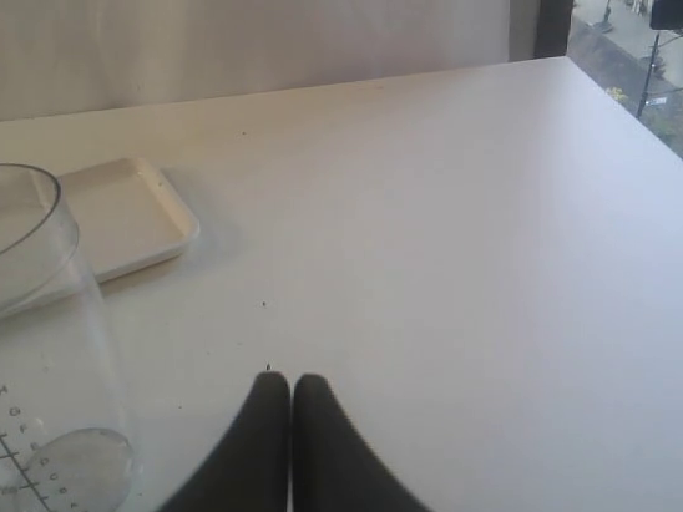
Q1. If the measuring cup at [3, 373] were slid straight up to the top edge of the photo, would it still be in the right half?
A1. no

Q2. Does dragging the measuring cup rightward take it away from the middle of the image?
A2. no

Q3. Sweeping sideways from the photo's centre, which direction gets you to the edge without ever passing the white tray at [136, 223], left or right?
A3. right

